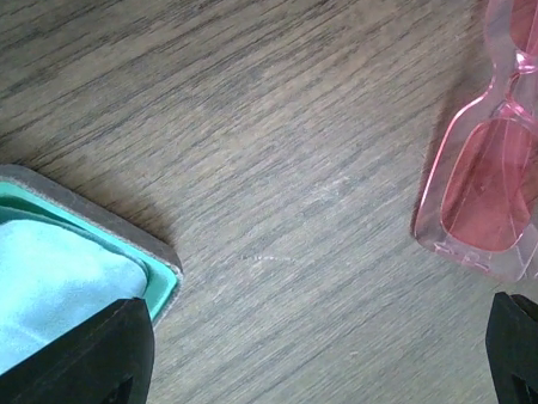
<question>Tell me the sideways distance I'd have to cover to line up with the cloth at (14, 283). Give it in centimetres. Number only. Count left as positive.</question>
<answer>+9.6</answer>
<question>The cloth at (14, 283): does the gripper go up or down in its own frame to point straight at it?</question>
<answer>down</answer>
